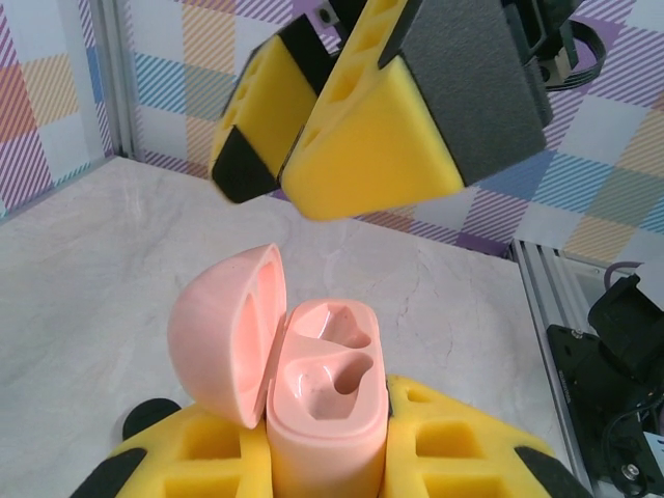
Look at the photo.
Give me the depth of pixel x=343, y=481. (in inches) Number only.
2.4
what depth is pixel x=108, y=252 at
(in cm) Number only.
51.7
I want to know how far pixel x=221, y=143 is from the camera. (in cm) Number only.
14.6
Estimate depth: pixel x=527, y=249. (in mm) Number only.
693
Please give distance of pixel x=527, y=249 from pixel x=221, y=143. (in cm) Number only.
66.8
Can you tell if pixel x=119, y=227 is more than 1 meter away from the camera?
no
